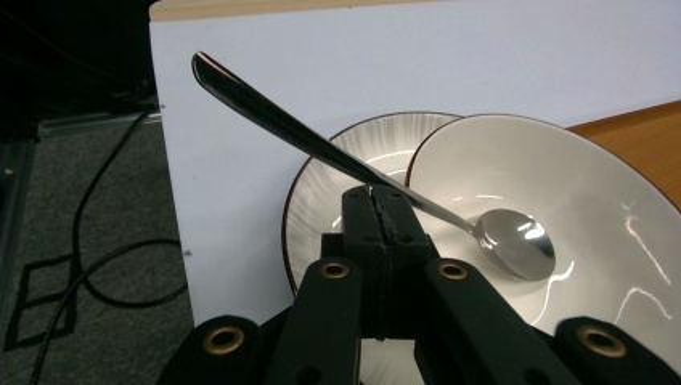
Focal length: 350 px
* **estimated depth of the saucer at pixel [322, 199] (cm):** 18.8
* **camera-nearest of the spot at pixel [23, 177] and the spot at pixel [175, 45]:** spot at pixel [175, 45]
* **distance camera to the spot at pixel [511, 34] (cm):** 38.1
* **the spot at pixel [190, 101] camera distance (cm):** 25.3
* **Euclidean distance the bowl at pixel [587, 209] to the saucer at pixel [322, 199] (cm):** 12.5
* **the spot at pixel [84, 111]/the spot at pixel [570, 262] farther from lens:** spot at pixel [84, 111]
* **measured depth of the bowl at pixel [587, 209] (cm):** 15.6
* **measured distance the spot at pixel [73, 130] to the spot at pixel [511, 34] (cm):** 125.5
